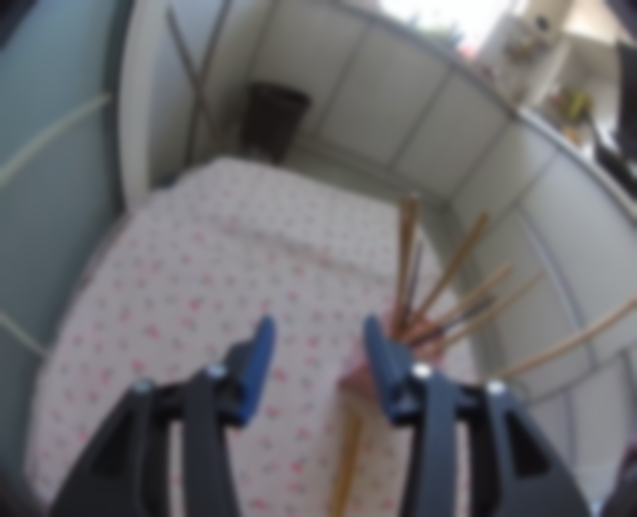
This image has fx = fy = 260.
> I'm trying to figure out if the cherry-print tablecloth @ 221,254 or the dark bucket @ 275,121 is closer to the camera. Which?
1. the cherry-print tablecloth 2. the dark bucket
1
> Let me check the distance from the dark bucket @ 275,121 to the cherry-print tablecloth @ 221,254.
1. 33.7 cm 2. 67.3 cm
2
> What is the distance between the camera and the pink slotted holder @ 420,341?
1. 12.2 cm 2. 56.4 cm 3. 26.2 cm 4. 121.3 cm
3
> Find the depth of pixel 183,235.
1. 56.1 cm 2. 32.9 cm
2
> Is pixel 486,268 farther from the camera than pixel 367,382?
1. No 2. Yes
2
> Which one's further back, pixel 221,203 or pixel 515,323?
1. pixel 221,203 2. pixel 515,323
2
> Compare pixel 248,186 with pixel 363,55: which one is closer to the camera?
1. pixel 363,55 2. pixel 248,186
2
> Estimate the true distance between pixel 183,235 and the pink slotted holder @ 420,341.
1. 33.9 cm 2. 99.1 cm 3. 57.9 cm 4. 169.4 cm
1
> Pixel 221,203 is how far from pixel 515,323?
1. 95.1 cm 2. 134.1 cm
1
